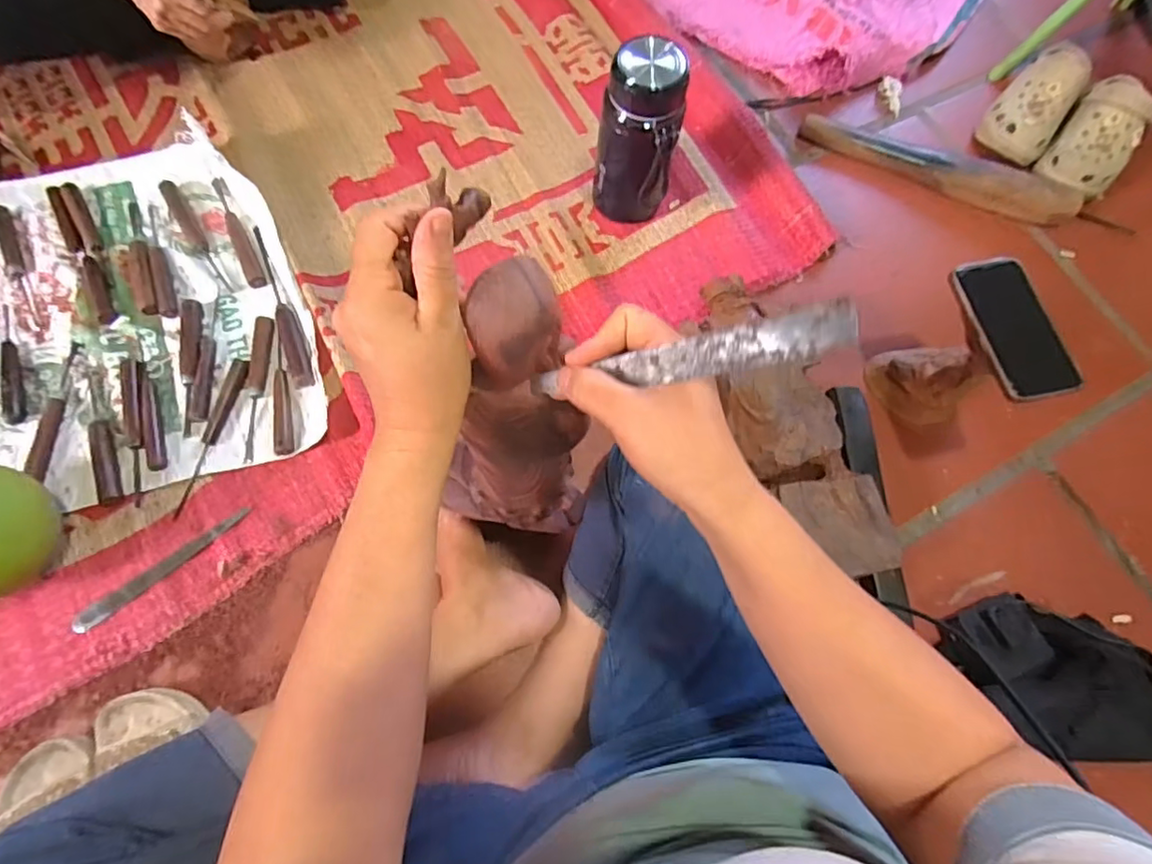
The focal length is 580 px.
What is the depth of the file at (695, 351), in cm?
29.5
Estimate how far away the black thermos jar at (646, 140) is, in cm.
71.1
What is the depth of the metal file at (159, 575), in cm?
62.8
